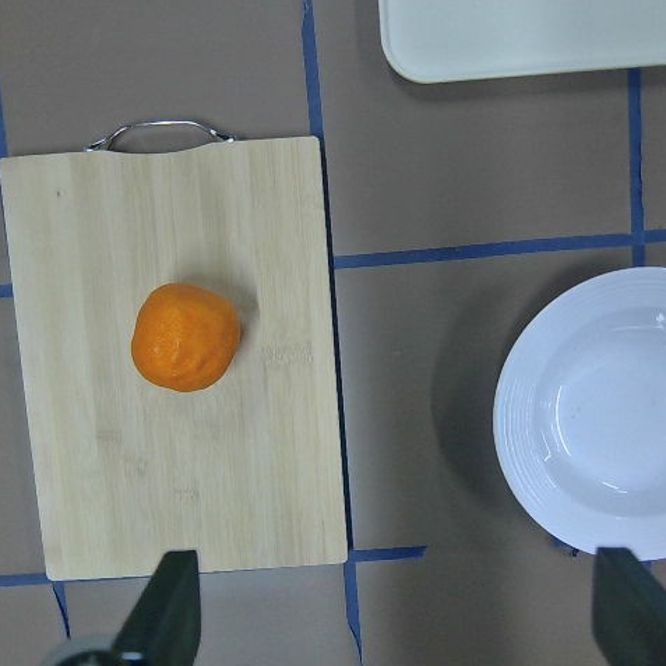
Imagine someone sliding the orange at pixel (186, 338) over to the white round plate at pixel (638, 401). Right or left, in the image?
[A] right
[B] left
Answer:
A
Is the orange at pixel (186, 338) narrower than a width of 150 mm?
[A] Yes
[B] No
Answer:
A
